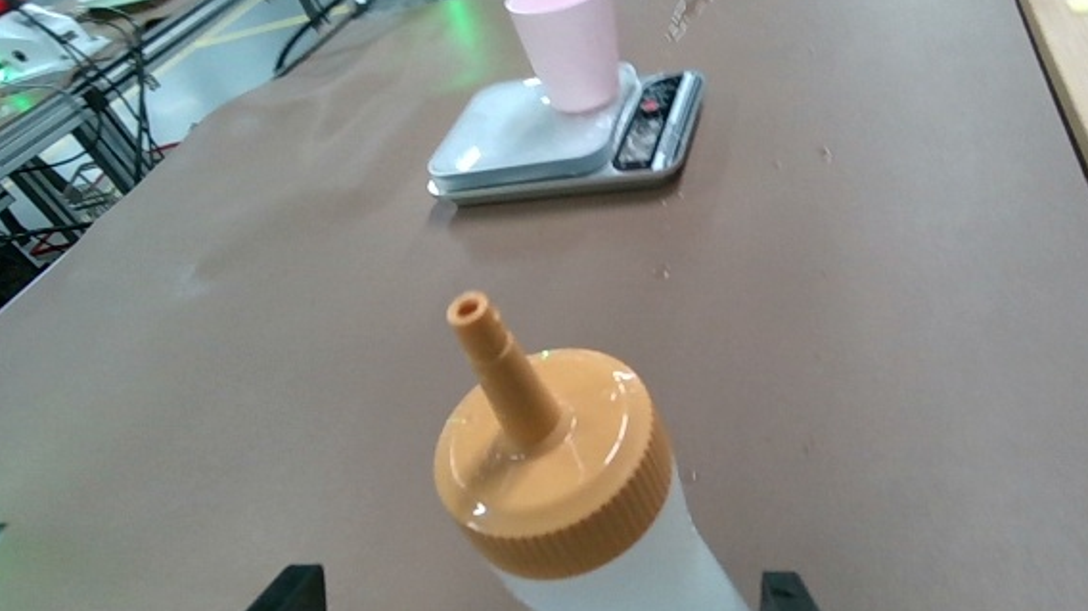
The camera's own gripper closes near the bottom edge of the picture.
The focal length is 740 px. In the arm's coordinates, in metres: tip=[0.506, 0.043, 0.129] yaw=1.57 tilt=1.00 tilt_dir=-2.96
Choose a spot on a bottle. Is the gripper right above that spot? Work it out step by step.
Bottle: pixel (558, 475)
Where the gripper would land: (549, 585)
Offset right in the image ~ 0.010 m
Offset up in the image ~ 0.009 m
Image right, in the arm's axes = (cos(yaw), sin(yaw)) = (cos(1.57), sin(1.57)) = (0.001, 1.000)
Image up, in the arm's axes = (-sin(yaw), cos(yaw)) = (-1.000, 0.001)
Move = offset right * image right + offset up * image up = 0.010 * (0.001, 1.000) + 0.009 * (-1.000, 0.001) = (-0.009, 0.010) m
Goal = tip + move = (0.506, 0.043) + (-0.009, 0.010) = (0.497, 0.053) m
Distance to move = sqrt((-0.009)**2 + 0.010**2) = 0.013 m
Lined up (within 0.02 m)? 0.013 < 0.02, so yes
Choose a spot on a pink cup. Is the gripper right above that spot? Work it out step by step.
Pink cup: pixel (562, 10)
Where the gripper would land: (549, 585)
Offset right in the image ~ -0.011 m
Offset up in the image ~ 0.426 m
Image right, in the arm's axes = (cos(yaw), sin(yaw)) = (cos(1.57), sin(1.57)) = (0.001, 1.000)
Image up, in the arm's axes = (-sin(yaw), cos(yaw)) = (-1.000, 0.001)
Move = offset right * image right + offset up * image up = -0.011 * (0.001, 1.000) + 0.426 * (-1.000, 0.001) = (-0.426, -0.011) m
Goal = tip + move = (0.506, 0.043) + (-0.426, -0.011) = (0.080, 0.032) m
Distance to move = sqrt((-0.426)**2 + (-0.011)**2) = 0.426 m
Lined up (within 0.02 m)? 0.426 >= 0.02, so no
